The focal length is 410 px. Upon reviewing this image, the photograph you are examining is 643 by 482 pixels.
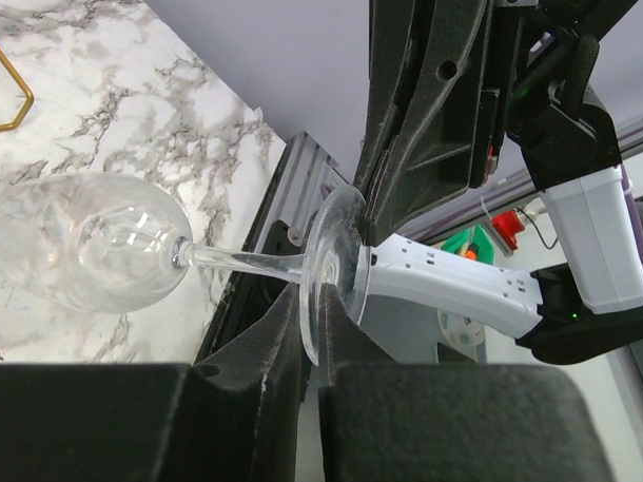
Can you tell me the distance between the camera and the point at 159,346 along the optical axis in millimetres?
382

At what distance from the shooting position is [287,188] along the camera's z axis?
620mm

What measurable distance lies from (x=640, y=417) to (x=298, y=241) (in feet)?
6.039

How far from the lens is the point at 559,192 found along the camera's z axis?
0.314 m

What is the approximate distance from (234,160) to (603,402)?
1949 mm

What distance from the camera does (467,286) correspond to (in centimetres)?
42.1

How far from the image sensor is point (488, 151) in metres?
0.208

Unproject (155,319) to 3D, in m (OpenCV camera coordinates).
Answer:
(-0.156, 0.073, 0.389)

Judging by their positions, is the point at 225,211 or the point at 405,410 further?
the point at 225,211

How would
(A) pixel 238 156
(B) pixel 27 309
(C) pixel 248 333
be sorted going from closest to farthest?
(C) pixel 248 333 < (B) pixel 27 309 < (A) pixel 238 156

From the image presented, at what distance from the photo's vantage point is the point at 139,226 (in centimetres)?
17.9

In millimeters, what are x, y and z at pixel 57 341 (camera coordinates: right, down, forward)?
(-205, 78, 322)

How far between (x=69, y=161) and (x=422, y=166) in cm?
34.6

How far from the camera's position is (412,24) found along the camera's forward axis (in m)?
0.183

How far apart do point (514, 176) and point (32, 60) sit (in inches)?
26.23

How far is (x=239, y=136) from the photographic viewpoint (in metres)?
0.586

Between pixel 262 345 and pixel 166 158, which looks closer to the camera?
pixel 262 345

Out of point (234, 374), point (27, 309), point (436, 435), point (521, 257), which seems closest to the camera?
point (436, 435)

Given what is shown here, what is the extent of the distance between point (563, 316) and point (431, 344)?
1.196ft

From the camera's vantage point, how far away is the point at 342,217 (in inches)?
6.46

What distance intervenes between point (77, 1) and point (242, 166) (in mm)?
257

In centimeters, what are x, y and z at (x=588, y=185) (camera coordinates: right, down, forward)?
(20.1, -4.2, 30.4)
